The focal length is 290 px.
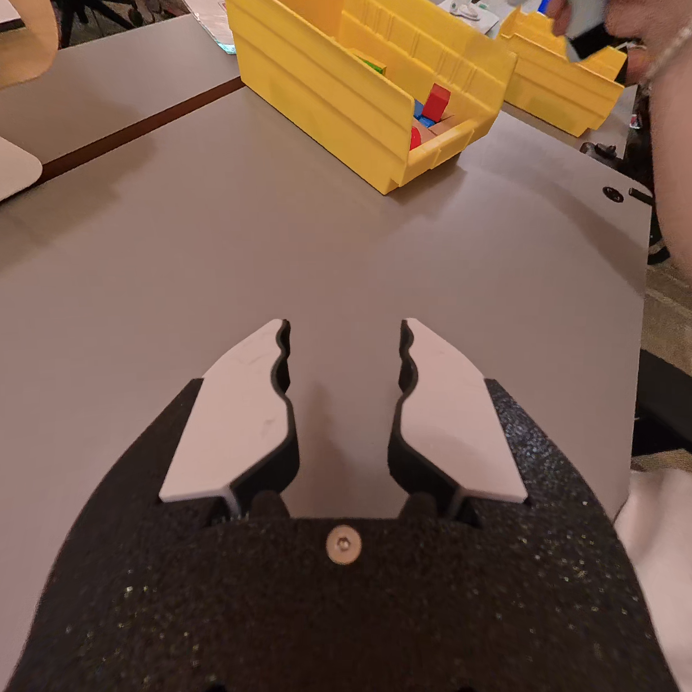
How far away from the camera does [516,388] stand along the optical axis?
0.875ft

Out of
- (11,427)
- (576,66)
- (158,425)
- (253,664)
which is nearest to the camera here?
(253,664)

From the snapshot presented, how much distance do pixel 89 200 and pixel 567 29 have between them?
475 mm

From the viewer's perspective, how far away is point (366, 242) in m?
0.310

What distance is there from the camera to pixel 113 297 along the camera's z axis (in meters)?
0.233

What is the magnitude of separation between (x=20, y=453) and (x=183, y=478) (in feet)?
0.678

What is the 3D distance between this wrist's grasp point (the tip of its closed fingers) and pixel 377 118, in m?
0.260

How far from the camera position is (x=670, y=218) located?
28.5 centimetres

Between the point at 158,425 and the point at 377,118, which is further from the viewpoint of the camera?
the point at 377,118

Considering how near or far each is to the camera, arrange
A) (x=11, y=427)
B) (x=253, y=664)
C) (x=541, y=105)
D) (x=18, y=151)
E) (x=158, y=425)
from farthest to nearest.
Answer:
(x=541, y=105)
(x=18, y=151)
(x=11, y=427)
(x=158, y=425)
(x=253, y=664)

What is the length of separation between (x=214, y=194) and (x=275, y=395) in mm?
299

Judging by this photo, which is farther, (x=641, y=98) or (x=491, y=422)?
(x=641, y=98)

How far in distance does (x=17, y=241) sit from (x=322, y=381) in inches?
10.85

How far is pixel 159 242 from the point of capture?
263 mm

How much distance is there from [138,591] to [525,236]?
0.445 metres

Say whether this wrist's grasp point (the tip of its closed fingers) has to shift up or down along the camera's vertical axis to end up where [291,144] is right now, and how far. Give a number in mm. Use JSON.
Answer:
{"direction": "up", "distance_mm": 237}

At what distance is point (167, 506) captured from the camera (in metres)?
0.058

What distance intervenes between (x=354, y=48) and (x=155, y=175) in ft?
1.182

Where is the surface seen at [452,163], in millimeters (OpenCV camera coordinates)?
(148, -255, 404)

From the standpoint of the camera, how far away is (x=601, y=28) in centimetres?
26.3

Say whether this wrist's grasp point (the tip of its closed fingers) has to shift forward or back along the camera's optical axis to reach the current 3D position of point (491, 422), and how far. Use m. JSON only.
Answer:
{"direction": "back", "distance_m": 0.067}

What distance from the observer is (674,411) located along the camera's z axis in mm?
351

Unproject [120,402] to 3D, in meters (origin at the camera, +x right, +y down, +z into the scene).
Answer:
(-0.157, 0.039, 0.202)

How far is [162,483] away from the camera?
6.2cm

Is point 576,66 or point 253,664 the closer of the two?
point 253,664

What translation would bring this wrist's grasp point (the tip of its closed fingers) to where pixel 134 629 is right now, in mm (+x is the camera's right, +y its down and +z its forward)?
(-29, 50, -103)

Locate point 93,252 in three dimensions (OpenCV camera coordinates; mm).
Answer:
(-215, -80, 247)
